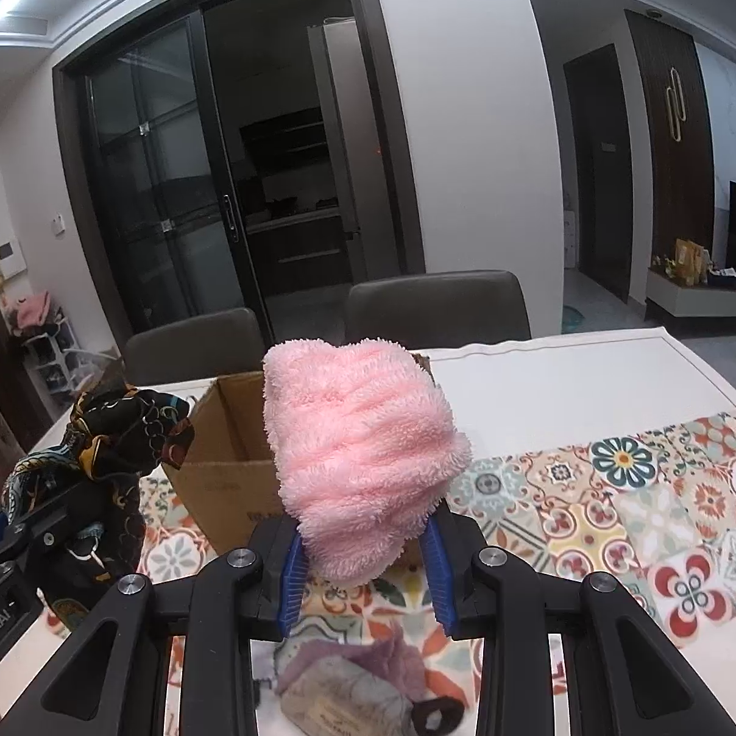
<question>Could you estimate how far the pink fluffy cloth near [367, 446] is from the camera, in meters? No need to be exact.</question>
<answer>0.10 meters</answer>
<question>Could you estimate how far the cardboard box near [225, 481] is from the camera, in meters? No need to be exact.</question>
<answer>0.28 meters</answer>
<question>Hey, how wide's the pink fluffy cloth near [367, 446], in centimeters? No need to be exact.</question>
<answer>5 centimeters</answer>
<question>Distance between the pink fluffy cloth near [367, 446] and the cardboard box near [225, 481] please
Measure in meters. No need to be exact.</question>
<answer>0.22 meters</answer>
